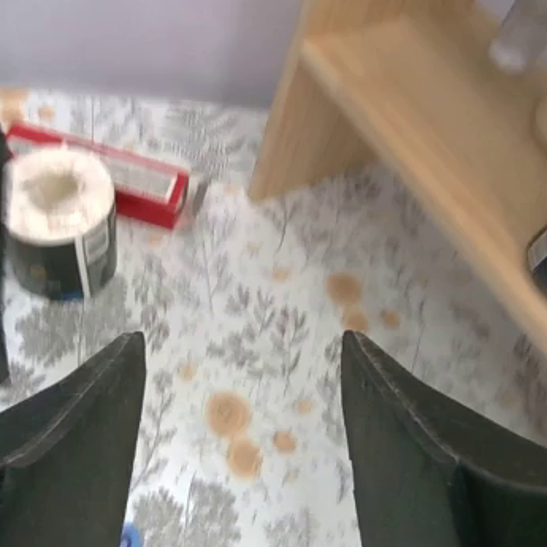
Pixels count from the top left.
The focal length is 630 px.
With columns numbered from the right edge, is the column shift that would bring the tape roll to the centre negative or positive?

Negative

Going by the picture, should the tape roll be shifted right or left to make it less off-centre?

Right

